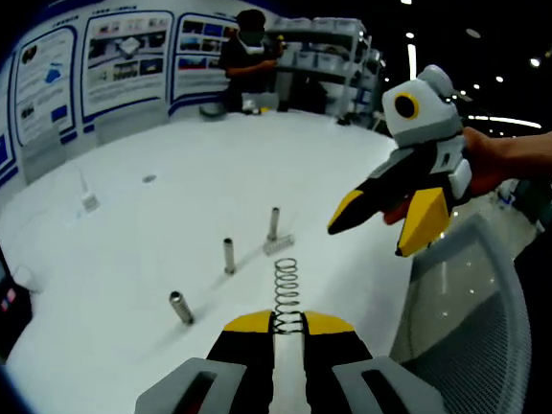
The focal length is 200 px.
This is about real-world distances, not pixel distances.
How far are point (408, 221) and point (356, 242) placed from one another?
9.77 inches

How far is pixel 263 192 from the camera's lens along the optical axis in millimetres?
447

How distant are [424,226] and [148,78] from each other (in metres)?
2.351

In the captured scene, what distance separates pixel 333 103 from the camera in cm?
208.7

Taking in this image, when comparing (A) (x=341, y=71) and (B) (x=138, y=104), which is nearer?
(B) (x=138, y=104)

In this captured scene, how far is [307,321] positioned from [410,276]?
33.7 cm

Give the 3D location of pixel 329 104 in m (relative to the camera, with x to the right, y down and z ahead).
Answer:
(0.614, -1.211, 2.130)

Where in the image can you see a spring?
[286, 288]

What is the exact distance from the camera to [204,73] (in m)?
1.961

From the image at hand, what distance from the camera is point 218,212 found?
372mm

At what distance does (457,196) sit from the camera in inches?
4.02

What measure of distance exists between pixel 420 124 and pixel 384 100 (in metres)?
0.045

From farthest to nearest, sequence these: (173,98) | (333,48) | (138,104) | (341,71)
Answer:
(333,48) → (341,71) → (173,98) → (138,104)

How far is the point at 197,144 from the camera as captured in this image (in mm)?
674

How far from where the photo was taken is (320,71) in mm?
1988

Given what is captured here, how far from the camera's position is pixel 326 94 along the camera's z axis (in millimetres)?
2120

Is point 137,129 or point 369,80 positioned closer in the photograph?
point 137,129

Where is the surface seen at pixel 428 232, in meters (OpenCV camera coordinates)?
(0.098, 0.015, 0.103)
